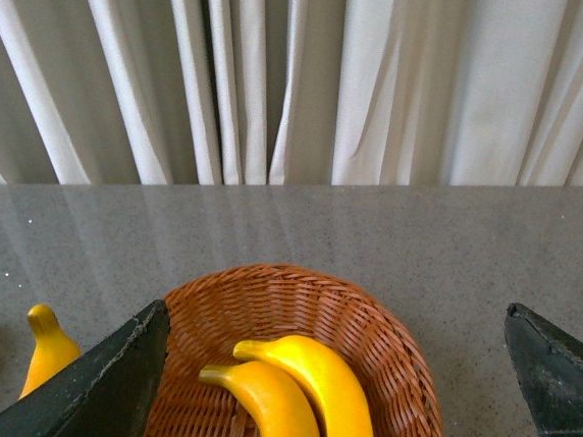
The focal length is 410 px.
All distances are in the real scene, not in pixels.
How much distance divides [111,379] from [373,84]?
512 millimetres

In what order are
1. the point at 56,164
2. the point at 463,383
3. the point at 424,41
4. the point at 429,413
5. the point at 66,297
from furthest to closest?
the point at 56,164 → the point at 424,41 → the point at 66,297 → the point at 463,383 → the point at 429,413

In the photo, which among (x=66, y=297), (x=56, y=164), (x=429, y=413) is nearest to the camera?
(x=429, y=413)

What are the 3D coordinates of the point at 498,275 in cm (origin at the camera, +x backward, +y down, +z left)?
(-45.4, 6.5, -23.7)

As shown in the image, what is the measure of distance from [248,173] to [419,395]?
0.450 meters

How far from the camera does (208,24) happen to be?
1.781ft

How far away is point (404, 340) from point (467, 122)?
1.279 feet

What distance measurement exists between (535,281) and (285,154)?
36.8cm

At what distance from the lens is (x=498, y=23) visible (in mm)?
487

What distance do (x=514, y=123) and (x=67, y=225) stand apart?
0.640 metres

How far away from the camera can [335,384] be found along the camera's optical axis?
28.2cm

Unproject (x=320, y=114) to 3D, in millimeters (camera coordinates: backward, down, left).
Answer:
(-591, -151, -42)

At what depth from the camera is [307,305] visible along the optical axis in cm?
36.9

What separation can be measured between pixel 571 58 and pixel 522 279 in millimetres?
290

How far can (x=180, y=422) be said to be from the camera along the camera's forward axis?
0.312 m

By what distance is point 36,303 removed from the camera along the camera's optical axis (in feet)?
1.458

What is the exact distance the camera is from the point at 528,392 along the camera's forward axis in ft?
0.291

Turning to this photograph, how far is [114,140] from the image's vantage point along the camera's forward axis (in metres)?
0.674

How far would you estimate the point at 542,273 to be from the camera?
1.491 ft

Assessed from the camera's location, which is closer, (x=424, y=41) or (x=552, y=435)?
(x=552, y=435)

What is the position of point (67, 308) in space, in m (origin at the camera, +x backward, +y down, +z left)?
(-0.437, 0.096, 0.239)

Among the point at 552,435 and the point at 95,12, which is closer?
the point at 552,435
